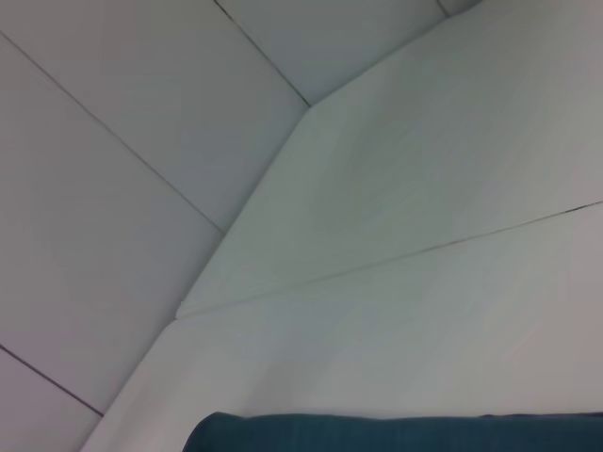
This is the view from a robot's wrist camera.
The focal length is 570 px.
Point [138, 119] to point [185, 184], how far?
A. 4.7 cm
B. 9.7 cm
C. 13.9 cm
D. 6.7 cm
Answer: C. 13.9 cm
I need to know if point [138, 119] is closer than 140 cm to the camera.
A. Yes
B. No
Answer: A. Yes
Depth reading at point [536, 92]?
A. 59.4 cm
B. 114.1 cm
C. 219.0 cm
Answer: A. 59.4 cm
